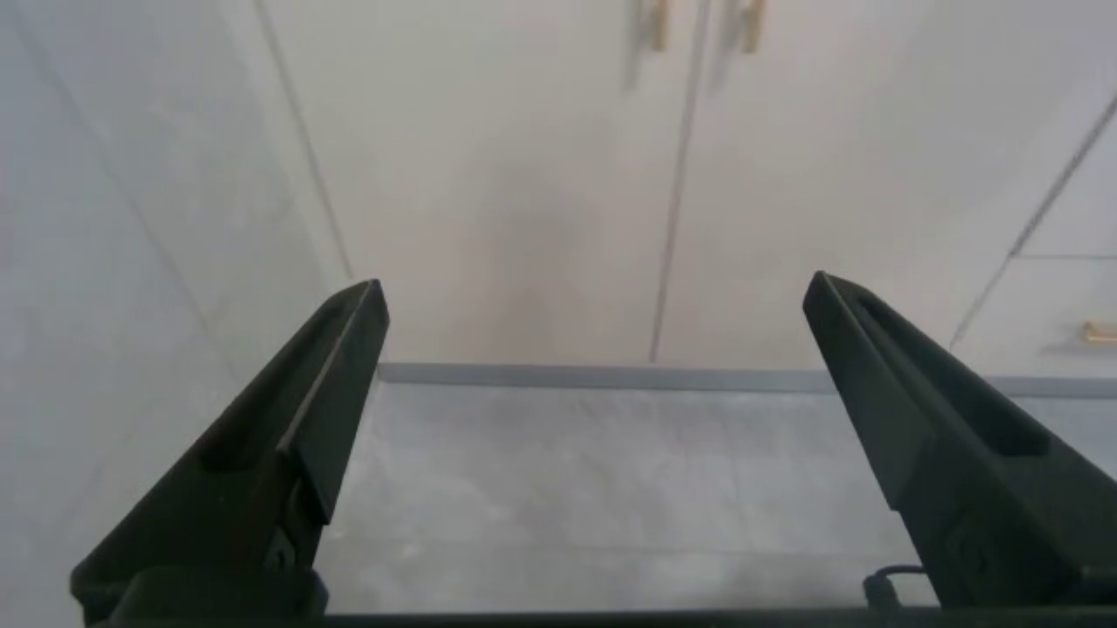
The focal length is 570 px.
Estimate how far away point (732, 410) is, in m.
0.919
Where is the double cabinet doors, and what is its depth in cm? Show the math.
Position in the image: (524, 157)
Edges: (325, 184), (1049, 184)
Apparent span = 1049 - 325 = 724 px
True span ~ 82.0 cm
Distance from the camera = focal length * true span / apparent span = 570 * 82.0 / 724 = 64.6 cm
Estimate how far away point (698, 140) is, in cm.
59.5
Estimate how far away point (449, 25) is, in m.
0.528
